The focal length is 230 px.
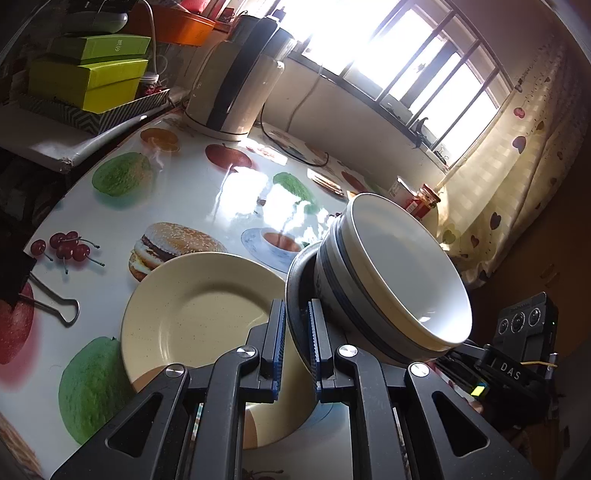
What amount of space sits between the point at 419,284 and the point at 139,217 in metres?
0.257

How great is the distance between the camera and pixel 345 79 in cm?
56.2

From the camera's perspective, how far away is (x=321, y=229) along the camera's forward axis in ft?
1.156

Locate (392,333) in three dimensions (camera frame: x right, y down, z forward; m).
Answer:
(0.041, 0.040, 0.087)

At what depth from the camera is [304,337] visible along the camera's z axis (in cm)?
10.5

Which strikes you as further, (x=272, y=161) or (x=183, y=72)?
(x=183, y=72)

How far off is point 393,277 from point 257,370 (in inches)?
4.68

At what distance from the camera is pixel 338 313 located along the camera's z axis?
0.101m

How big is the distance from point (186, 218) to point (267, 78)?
0.932 feet

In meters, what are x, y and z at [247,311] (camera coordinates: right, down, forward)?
(-0.038, 0.055, 0.172)

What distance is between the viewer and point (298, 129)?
64.4 cm

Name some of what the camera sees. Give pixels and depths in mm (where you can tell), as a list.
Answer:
- cream plate (199, 319): 148 mm
- white electric kettle (237, 88): 276 mm
- binder clip (51, 300)
- fruit-print table (176, 205): 231 mm
- dark grey plate (297, 296): 118 mm

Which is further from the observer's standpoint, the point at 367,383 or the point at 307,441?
the point at 307,441

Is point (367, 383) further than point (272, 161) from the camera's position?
No

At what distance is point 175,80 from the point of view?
0.465 meters

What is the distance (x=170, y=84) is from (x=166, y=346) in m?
0.638

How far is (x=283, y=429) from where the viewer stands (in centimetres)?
11.1

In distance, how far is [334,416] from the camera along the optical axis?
6.41 inches
